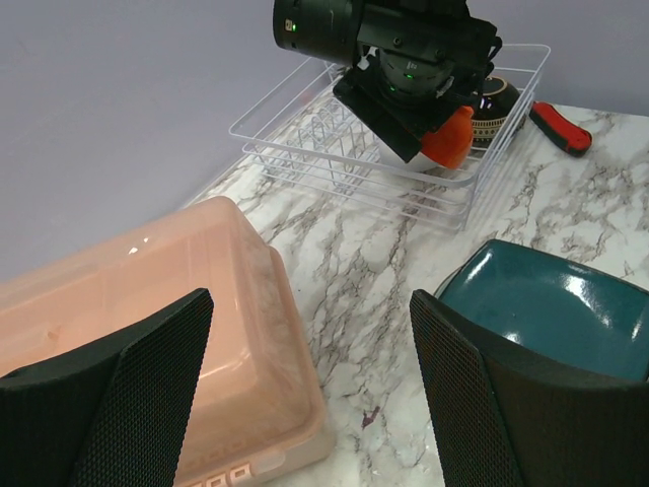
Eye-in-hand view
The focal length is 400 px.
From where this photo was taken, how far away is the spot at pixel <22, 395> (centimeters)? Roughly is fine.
6 cm
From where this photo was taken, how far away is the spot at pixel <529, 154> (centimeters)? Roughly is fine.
59 cm
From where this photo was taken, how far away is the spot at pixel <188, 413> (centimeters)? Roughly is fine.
12 cm
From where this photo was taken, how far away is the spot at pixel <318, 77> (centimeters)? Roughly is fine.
87 cm
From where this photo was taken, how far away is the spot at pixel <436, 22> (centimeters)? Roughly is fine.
25 cm
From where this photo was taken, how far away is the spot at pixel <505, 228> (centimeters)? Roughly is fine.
52 cm
